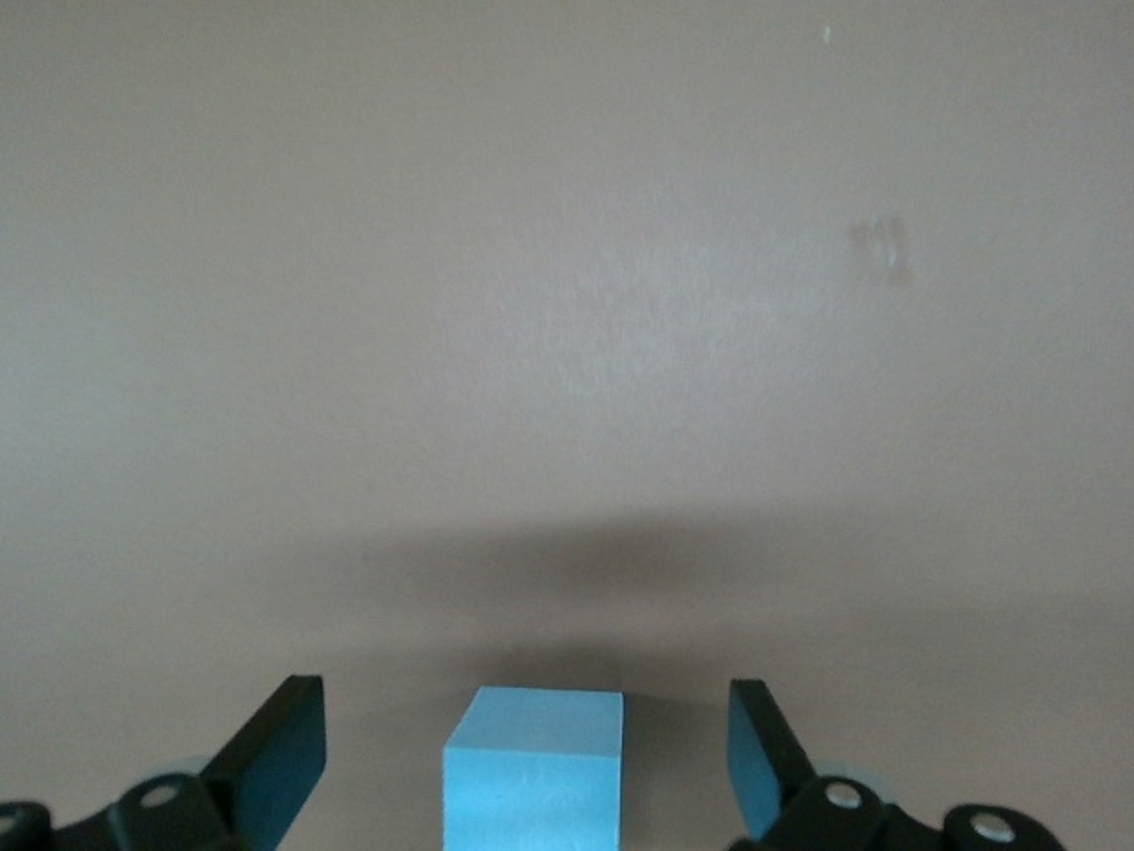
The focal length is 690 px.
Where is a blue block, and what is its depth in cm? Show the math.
Pixel: (530, 773)
Endpoints: (443, 768), (622, 768)
Span in pixels = 622 − 443 = 179 px
Actual span ≈ 6.0 cm
Distance from the camera = focal length × actual span / span in pixels = 690 × 6.0 / 179 = 23.1 cm
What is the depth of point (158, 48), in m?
0.29
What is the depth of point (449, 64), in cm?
28.3
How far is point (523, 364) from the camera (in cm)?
28.5
